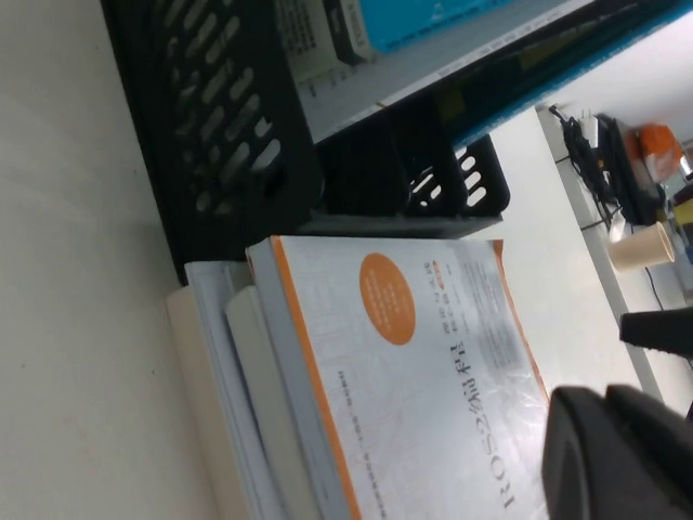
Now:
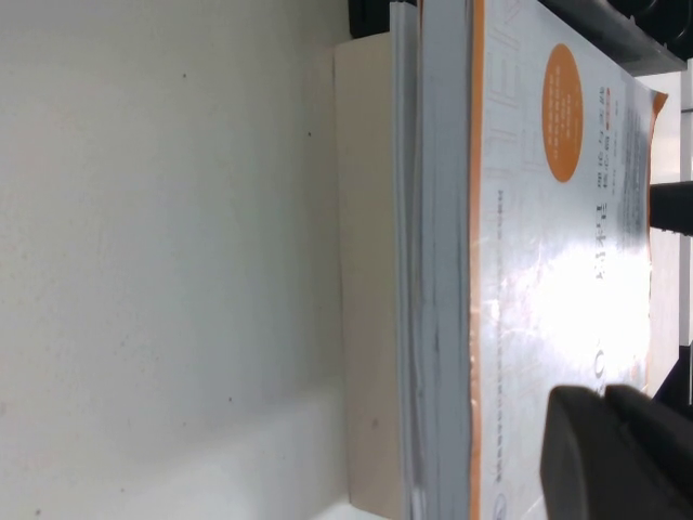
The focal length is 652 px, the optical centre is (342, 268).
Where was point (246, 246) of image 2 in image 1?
[104, 472]
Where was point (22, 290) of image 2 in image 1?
out of view
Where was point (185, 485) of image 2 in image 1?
out of view
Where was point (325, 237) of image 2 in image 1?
[187, 442]
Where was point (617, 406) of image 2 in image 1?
on the gripper
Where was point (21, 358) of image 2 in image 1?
out of view
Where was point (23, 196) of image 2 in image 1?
out of view
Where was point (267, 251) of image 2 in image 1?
[128, 471]
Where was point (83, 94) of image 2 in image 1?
out of view
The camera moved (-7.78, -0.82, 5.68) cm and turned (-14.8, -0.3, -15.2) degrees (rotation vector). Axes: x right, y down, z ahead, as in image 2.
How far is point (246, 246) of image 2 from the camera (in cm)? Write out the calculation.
Match in image 1: (104, 472)
Lens distortion: small
With the camera's turn undone = (104, 472) rotated by (14.8, 0.3, 15.2) degrees = (94, 233)
Shift in x = 94 - 246 = -152 px
Pixels from centre = 94 - 342 = -248 px
Depth = (focal length * move right - pixels from centre * move ahead) / shift = (652 * (-7.78) - (-248) * 5.68) / (-152) = (-5072.56 - (-1408.64)) / (-152) = -3663.92 / (-152) = 24.1 cm
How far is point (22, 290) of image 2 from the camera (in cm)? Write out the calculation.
Match in image 1: out of view, so can't triangulate
Estimated depth ≈ 18.1 cm
